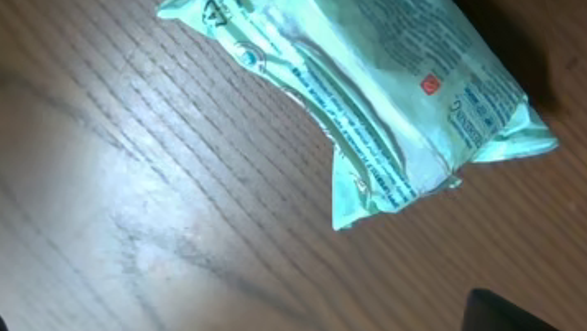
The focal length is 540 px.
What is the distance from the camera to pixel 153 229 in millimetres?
244

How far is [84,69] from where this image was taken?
0.218 meters

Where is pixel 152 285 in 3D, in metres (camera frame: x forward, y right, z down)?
(0.257, -0.070, 0.059)

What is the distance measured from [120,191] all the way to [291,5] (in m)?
0.129

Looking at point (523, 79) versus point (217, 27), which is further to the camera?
point (523, 79)

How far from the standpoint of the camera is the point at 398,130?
0.169m

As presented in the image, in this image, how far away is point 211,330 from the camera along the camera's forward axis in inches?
10.28

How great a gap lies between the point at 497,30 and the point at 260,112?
89 millimetres

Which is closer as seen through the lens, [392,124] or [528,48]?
[392,124]

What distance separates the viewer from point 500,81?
17.6 centimetres

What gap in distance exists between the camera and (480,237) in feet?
0.723

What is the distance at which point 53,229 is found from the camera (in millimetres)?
254

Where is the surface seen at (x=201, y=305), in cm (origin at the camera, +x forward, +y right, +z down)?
(25.6, -4.5, 6.8)

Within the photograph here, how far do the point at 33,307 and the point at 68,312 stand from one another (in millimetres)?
22

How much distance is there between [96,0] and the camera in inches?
8.12

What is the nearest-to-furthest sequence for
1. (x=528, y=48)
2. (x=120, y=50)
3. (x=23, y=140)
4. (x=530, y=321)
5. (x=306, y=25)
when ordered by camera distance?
(x=530, y=321) → (x=306, y=25) → (x=528, y=48) → (x=120, y=50) → (x=23, y=140)

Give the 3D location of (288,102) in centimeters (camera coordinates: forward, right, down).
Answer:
(21.1, -0.3, -2.5)

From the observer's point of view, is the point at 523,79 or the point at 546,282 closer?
the point at 523,79

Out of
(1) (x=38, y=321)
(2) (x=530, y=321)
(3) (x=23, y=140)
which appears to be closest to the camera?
(2) (x=530, y=321)

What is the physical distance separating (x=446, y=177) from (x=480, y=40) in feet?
0.148

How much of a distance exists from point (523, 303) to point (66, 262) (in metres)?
0.209

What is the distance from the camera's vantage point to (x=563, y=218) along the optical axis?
0.697 feet
